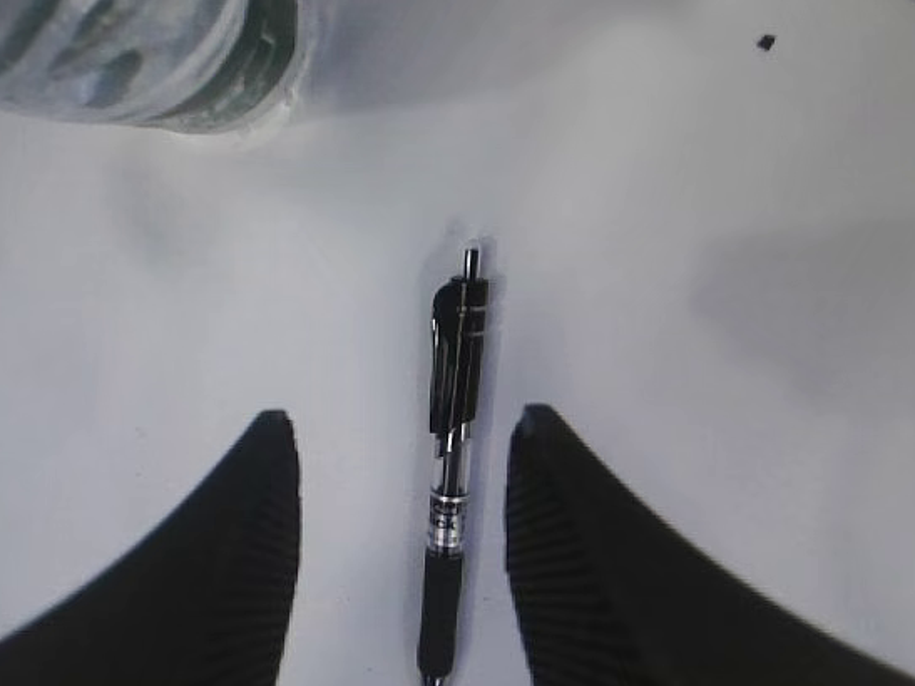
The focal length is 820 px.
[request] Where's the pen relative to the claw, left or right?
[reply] Right, as far as I can tell.
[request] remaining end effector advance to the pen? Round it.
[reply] Roughly 5 inches.
